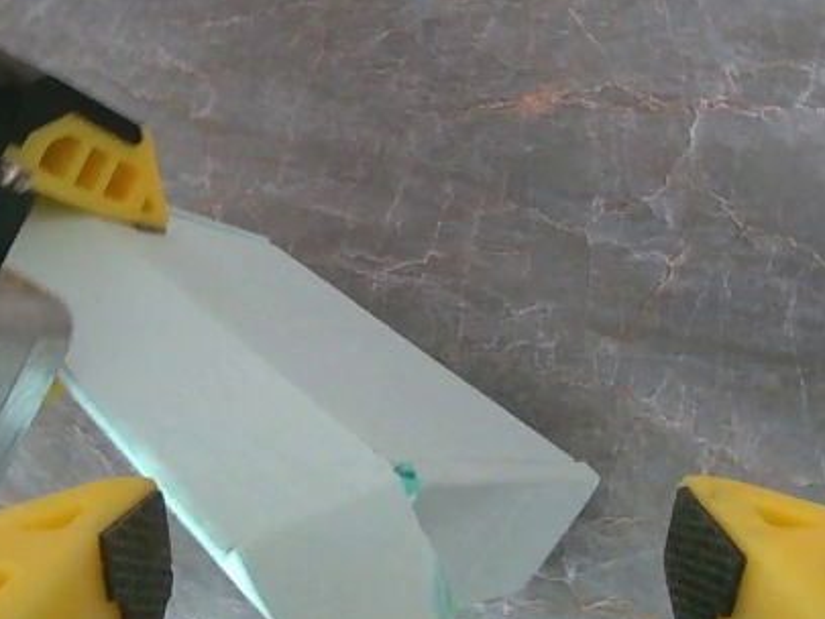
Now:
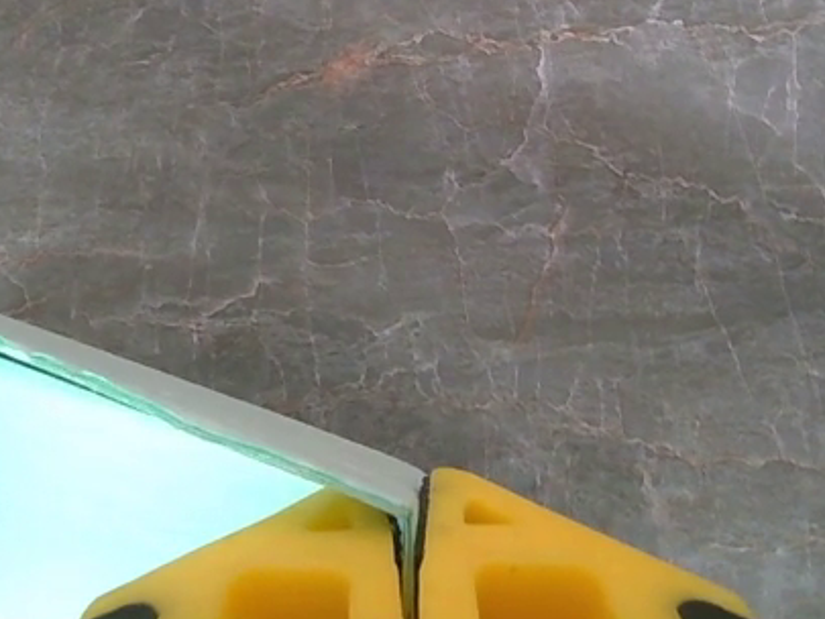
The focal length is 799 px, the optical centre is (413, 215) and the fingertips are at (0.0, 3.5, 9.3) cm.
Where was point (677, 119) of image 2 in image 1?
[800, 190]
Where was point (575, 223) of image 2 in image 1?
[693, 257]
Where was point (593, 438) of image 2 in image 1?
[667, 430]
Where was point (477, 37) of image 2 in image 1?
[646, 95]
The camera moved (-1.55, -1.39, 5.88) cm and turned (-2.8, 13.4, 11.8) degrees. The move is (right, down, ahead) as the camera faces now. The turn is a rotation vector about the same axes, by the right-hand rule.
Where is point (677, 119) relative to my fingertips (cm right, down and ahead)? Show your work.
In image 1: (800, 190)
Lens distortion: small
Without the rotation = (800, 190) rotated by (2.8, -13.4, -11.8) degrees = (576, 100)
Shift in x = 576 - 677 = -101 px
Pixels from centre = 576 - 413 = 163 px
Depth = (focal length × move right - pixels from centre × move ahead) / shift = (799 × (-1.55) - 163 × 5.88) / (-101) = (-1238.45 - 958.44) / (-101) = -2196.89 / (-101) = 21.8 cm
Right of the camera = (x - centre x) × depth / focal length = (677 - 413) × 21.8 / 799 = 7.2 cm
Down from the camera = (y - centre y) × depth / focal length = (119 - 215) × 21.8 / 799 = -2.6 cm
Offset = (right, down, depth) - fingertips = (7.2, -2.6, 21.8) - (0.0, 3.5, 9.3) = (7.2, -6.1, 12.5) cm
Between the fingers? no
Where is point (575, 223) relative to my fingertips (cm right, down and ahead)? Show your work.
In image 1: (693, 257)
Lens distortion: small
Without the rotation = (693, 257) rotated by (2.8, -13.4, -11.8) degrees = (496, 180)
Shift in x = 496 - 575 = -79 px
Pixels from centre = 496 - 413 = 83 px
Depth = (focal length × move right - pixels from centre × move ahead) / shift = (799 × (-1.55) - 83 × 5.88) / (-79) = (-1238.45 - 488.04) / (-79) = -1726.49 / (-79) = 21.9 cm
Right of the camera = (x - centre x) × depth / focal length = (575 - 413) × 21.9 / 799 = 4.4 cm
Down from the camera = (y - centre y) × depth / focal length = (223 - 215) × 21.9 / 799 = 0.2 cm
Offset = (right, down, depth) - fingertips = (4.4, 0.2, 21.9) - (0.0, 3.5, 9.3) = (4.4, -3.3, 12.6) cm
Between the fingers? no
